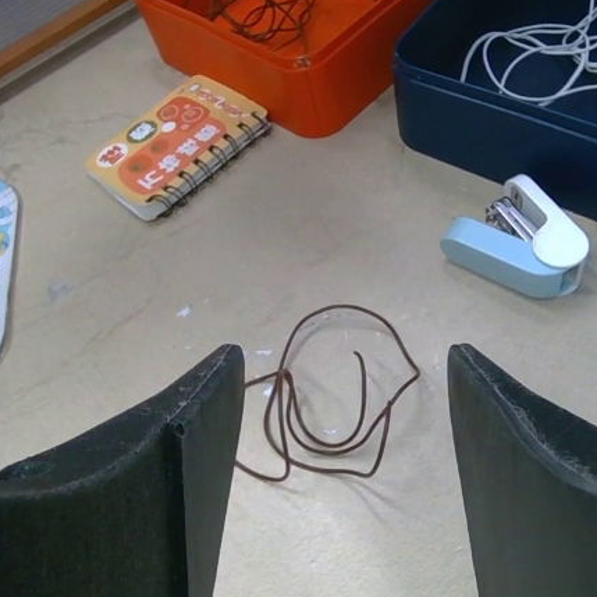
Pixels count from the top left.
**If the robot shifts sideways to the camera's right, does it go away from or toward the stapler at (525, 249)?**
Toward.

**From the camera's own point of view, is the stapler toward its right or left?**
Right.

